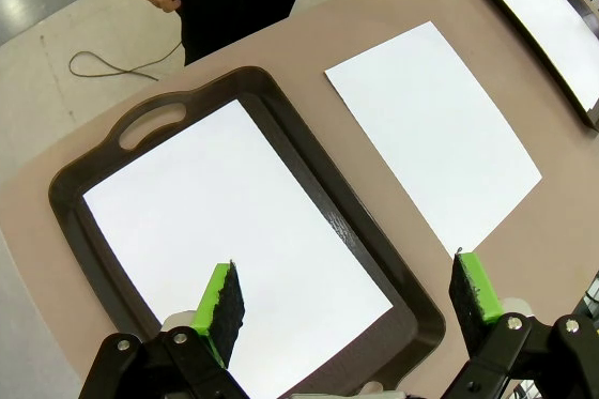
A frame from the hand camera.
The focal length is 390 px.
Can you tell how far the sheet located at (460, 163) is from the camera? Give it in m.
The camera is 0.497 meters from the sheet located at (460, 163).
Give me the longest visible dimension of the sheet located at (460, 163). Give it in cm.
It's 29.6 centimeters long.
